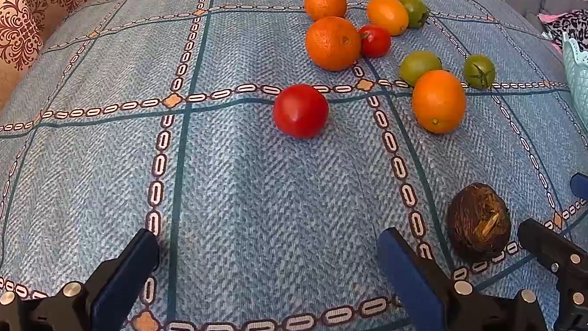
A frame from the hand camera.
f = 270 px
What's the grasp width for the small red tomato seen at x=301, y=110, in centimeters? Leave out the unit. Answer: 2.7
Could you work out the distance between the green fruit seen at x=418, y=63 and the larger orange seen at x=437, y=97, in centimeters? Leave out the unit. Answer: 3.9
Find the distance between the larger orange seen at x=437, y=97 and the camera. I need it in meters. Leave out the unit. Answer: 0.125
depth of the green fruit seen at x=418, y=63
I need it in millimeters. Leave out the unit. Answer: 151
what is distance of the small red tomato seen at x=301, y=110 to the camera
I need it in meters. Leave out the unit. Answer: 0.129
